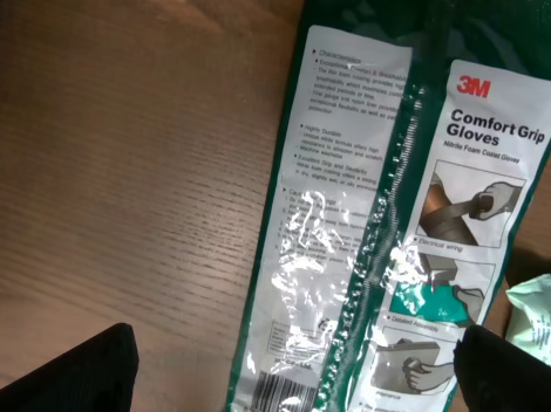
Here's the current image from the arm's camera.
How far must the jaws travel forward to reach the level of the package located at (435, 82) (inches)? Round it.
5 in
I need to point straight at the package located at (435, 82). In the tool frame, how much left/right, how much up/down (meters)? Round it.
0.07 m right, 0.05 m up
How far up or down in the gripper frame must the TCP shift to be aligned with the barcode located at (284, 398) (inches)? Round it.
5 in down
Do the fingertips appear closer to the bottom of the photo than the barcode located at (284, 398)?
no
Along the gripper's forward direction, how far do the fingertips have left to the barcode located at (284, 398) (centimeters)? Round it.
8 cm
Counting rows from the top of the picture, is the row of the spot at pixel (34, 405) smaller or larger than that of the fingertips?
larger
